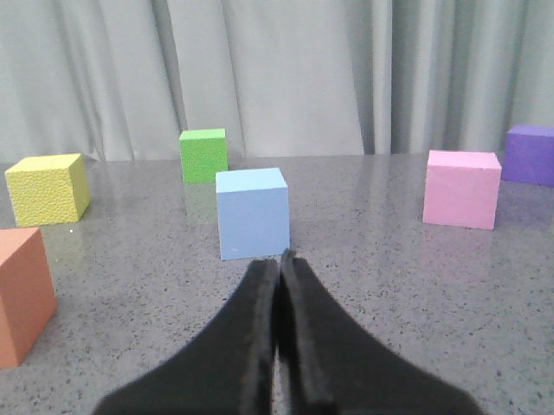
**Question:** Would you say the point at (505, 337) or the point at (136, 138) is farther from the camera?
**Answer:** the point at (136, 138)

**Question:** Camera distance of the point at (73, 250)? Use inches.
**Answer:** 15.6 in

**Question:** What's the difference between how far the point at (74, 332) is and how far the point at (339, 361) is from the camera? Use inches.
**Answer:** 8.2 in

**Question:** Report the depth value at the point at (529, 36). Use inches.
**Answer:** 26.4 in

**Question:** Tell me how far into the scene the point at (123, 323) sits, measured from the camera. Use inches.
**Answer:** 11.1 in

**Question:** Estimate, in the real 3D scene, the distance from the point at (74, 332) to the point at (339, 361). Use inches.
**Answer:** 10.3 in

